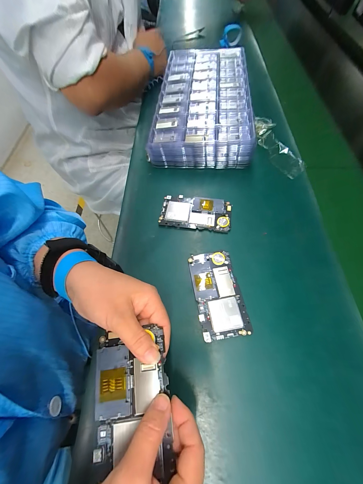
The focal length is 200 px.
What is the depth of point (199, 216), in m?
0.356
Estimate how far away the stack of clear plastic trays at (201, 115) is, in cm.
47.4
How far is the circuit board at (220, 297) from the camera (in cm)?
29.3
